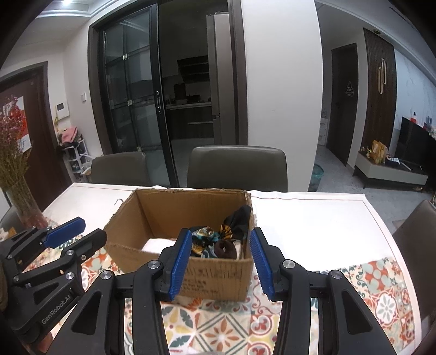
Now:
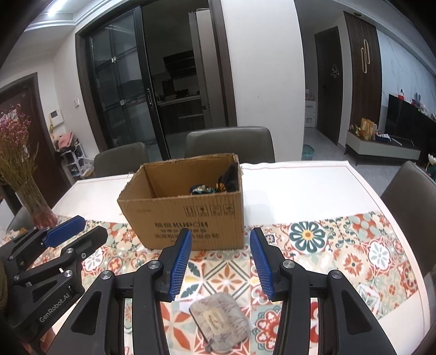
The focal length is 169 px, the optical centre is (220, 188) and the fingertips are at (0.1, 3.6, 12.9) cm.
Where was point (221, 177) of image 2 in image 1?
[228, 218]
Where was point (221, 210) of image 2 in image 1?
[225, 274]
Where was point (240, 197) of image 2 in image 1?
[250, 264]
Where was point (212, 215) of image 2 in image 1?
[212, 277]
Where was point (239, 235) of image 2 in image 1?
[242, 293]
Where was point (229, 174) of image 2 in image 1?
[237, 217]
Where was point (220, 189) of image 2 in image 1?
[225, 232]
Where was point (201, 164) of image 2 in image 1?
[205, 198]
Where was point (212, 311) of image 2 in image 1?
out of view
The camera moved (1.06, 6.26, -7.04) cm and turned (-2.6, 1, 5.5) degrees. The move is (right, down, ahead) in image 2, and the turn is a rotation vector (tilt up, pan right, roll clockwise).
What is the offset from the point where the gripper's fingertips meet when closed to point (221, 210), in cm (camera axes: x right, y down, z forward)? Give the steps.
In image 1: (225, 274)
Lens distortion: too large to triangulate
Depth by eye ~ 26.5 cm
Right of the camera = (x - centre x) * depth / focal length = (221 - 220) * 26.5 / 169 = 0.2 cm
Down from the camera = (y - centre y) * depth / focal length = (210 - 188) * 26.5 / 169 = 3.4 cm
Offset = (right, down, depth) - fingertips = (0.2, 3.4, 26.5) - (0.1, 3.6, 12.9) = (0.1, -0.2, 13.6) cm
Between the fingers? no
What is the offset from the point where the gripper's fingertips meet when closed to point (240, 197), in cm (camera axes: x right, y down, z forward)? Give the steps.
In image 1: (250, 264)
Lens distortion: too large to triangulate
Depth by eye ~ 25.3 cm
Right of the camera = (x - centre x) * depth / focal length = (240 - 220) * 25.3 / 169 = 3.0 cm
Down from the camera = (y - centre y) * depth / focal length = (197 - 188) * 25.3 / 169 = 1.3 cm
Offset = (right, down, depth) - fingertips = (3.0, 1.3, 25.3) - (0.1, 3.6, 12.9) = (2.9, -2.3, 12.4) cm
Between the fingers? no
